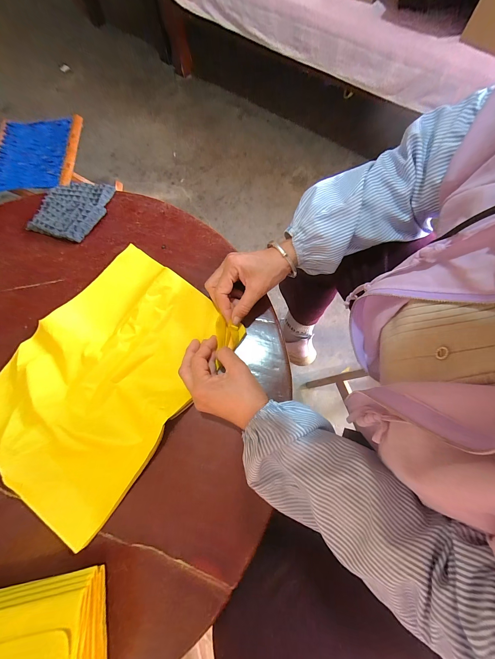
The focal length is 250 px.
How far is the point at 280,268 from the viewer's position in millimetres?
350

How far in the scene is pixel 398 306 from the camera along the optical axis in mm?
249

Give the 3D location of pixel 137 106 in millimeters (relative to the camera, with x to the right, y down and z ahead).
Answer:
(-556, -1129, 1264)

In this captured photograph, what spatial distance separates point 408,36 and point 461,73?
19.1 cm

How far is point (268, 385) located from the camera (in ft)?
1.193

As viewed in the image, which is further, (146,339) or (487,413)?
(146,339)

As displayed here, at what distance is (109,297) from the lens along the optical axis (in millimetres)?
391

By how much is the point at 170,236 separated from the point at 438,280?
1.310 ft

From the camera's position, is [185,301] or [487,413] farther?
[185,301]

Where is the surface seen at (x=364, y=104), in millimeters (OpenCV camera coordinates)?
(449, -861, 956)

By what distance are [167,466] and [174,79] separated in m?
1.968

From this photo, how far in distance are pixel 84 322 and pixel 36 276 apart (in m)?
0.157

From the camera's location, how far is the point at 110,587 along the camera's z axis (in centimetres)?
30.4

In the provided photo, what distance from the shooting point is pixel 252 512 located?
1.038ft

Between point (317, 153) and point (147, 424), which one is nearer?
point (147, 424)

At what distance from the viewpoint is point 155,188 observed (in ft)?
3.626

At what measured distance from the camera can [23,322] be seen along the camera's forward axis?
1.336 ft

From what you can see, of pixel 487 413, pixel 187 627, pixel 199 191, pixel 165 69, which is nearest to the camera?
pixel 487 413

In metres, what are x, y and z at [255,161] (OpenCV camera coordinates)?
(0.038, -0.765, 1.140)

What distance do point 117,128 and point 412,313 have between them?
1578 mm

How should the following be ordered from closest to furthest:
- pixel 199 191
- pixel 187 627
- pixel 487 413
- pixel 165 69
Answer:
pixel 487 413, pixel 187 627, pixel 199 191, pixel 165 69

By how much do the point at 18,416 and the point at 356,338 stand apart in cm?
46.3

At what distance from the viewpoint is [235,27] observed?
0.969m
